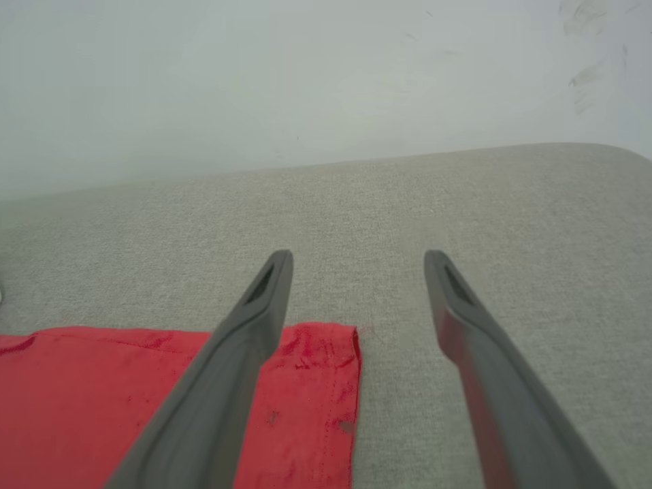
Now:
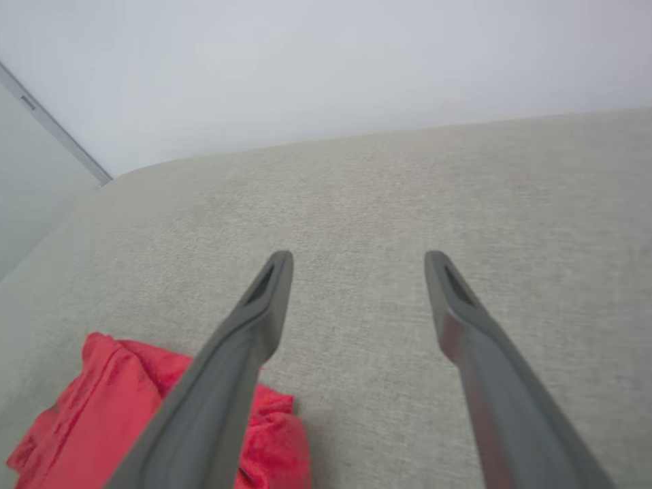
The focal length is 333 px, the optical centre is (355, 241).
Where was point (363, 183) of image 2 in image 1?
[163, 227]
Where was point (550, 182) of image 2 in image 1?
[340, 219]
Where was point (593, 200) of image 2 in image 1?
[372, 233]
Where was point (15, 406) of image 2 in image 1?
out of view
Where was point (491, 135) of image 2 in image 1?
[299, 177]
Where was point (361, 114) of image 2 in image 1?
[193, 157]
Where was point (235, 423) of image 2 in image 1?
on the gripper
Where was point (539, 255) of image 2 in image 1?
[319, 288]
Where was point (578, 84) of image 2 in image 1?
[387, 134]
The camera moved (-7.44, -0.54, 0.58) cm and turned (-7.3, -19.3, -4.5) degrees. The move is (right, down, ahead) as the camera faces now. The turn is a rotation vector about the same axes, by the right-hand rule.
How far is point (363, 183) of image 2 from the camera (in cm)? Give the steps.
Same point in image 1: (163, 227)
Lens distortion: small
Corrected for the turn = (163, 227) rotated by (7.3, 19.3, 4.5) degrees = (294, 179)
Shift in x = 294 − 363 = -69 px
Pixels from centre = 294 − 355 = -61 px
Depth = (focal length × move right − pixels from centre × move ahead) ÷ shift = (333 × (-7.44) − (-61) × 0.58) ÷ (-69) = (-2477.52 − (-35.38)) ÷ (-69) = -2442.14 ÷ (-69) = 35.4 cm
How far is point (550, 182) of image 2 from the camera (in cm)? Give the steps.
Same point in image 1: (340, 219)
Lens distortion: small
Corrected for the turn = (340, 219) rotated by (7.3, 19.3, 4.5) degrees = (460, 177)
Shift in x = 460 − 550 = -90 px
Pixels from centre = 460 − 355 = 105 px
Depth = (focal length × move right − pixels from centre × move ahead) ÷ shift = (333 × (-7.44) − 105 × 0.58) ÷ (-90) = (-2477.52 − 60.9) ÷ (-90) = -2538.42 ÷ (-90) = 28.2 cm
